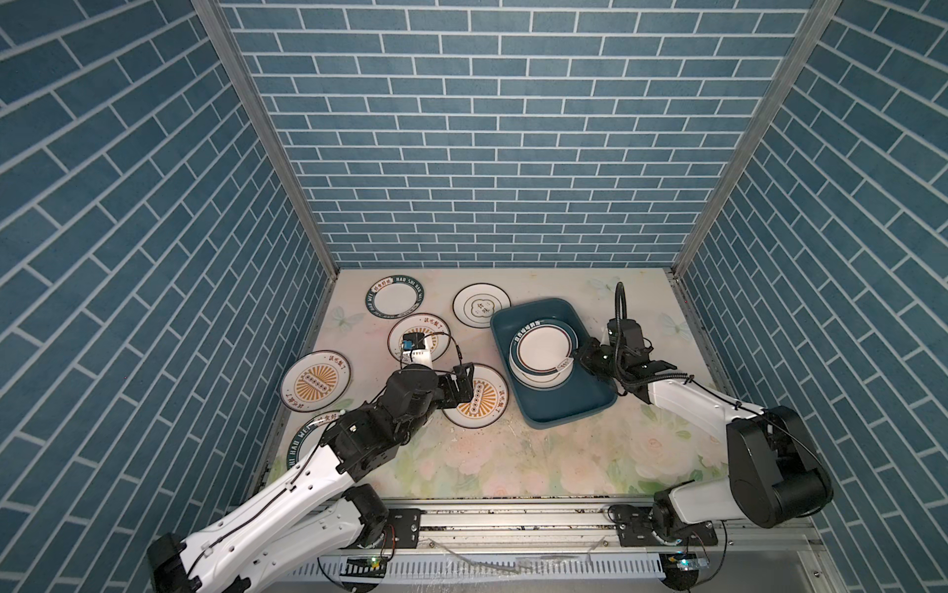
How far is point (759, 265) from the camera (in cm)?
90.9
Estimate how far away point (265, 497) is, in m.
0.45
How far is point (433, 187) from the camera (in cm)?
105.2
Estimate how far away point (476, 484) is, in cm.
81.3
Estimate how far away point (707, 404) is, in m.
0.53
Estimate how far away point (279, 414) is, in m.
0.97
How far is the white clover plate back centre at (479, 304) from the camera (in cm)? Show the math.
Actual span ~ 16.8 cm
Edges: (461, 322), (497, 286)
Span in pixels = sqrt((497 - 461)**2 + (322 - 286)**2) = 51 px
Focal length ~ 360 px
Distance = focal length * actual span / span in pixels = 360 * 16.8 / 51 = 118.6 cm
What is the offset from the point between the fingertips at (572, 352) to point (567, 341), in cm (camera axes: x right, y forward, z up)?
-0.7, 4.1, 2.3
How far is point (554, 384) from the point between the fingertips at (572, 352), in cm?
9.9
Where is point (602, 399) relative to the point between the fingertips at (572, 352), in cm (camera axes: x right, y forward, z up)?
7.8, 0.9, -12.0
